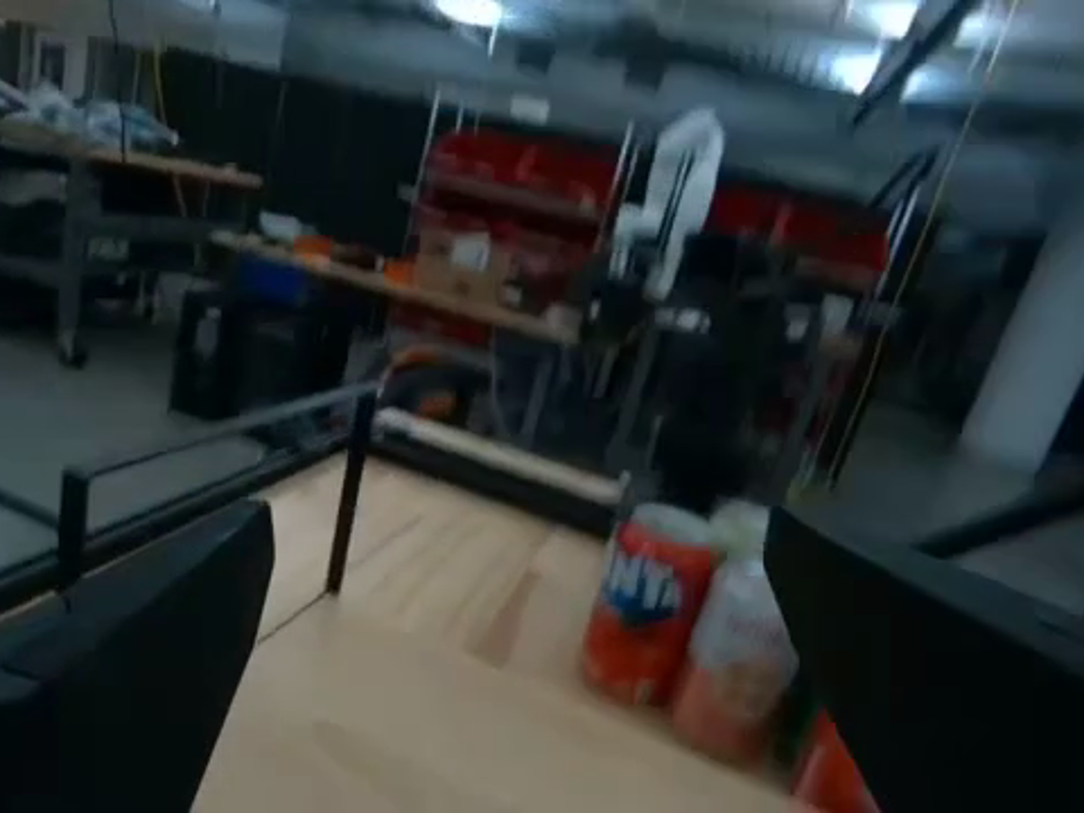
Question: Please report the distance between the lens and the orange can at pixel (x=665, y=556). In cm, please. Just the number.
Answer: 45.7

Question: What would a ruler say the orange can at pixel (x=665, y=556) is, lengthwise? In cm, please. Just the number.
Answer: 13.0

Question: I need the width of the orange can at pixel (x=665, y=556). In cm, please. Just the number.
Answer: 6.2

